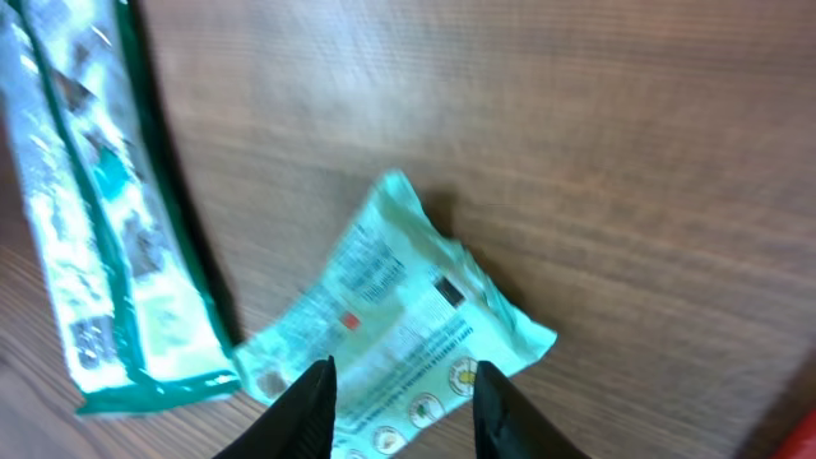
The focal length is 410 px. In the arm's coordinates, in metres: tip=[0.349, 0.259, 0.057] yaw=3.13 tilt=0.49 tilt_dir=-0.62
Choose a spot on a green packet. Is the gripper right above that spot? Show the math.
Green packet: at (403, 311)
Where the gripper would land: (461, 313)
Offset right in the picture ≈ -0.019 m
Offset up in the picture ≈ -0.001 m
Picture right, in the arm's axes = (cos(yaw), sin(yaw)) = (cos(3.13), sin(3.13)) = (-1.000, 0.012)
Picture up, in the arm's axes = (-sin(yaw), cos(yaw)) = (-0.012, -1.000)
Move = offset right * picture right + offset up * picture up = -0.019 * (-1.000, 0.012) + (-0.001) * (-0.012, -1.000) = (0.019, 0.001) m
Goal = tip + move = (0.349, 0.259) + (0.019, 0.001) = (0.368, 0.260) m
Length of the move = sqrt(0.019^2 + 0.001^2) = 0.019 m
Lined up (within 0.02 m)? 0.019 < 0.02, so yes
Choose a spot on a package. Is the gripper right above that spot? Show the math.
Package: at (145, 344)
Where the gripper would land: (461, 313)
Offset right in the picture ≈ -0.189 m
Offset up in the picture ≈ -0.054 m
Picture right, in the arm's axes = (cos(yaw), sin(yaw)) = (cos(3.13), sin(3.13)) = (-1.000, 0.012)
Picture up, in the arm's axes = (-sin(yaw), cos(yaw)) = (-0.012, -1.000)
Move = offset right * picture right + offset up * picture up = -0.189 * (-1.000, 0.012) + (-0.054) * (-0.012, -1.000) = (0.190, 0.052) m
Goal = tip + move = (0.349, 0.259) + (0.190, 0.052) = (0.539, 0.311) m
Length of the move = sqrt(0.190^2 + 0.052^2) = 0.197 m
Lined up (within 0.02 m)? 0.197 >= 0.02, so no
